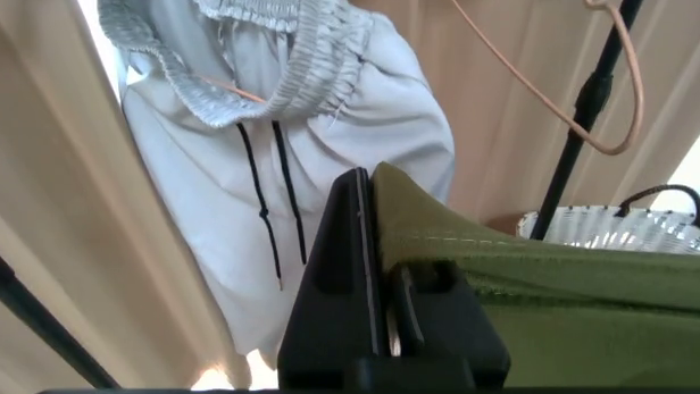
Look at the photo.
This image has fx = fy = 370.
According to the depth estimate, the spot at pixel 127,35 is 38.4 centimeters from the camera.
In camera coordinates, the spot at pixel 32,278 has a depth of 55.6 centimeters.
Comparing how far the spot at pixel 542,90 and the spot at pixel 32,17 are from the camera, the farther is the spot at pixel 542,90.
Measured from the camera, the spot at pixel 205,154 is 44.2 centimeters away.
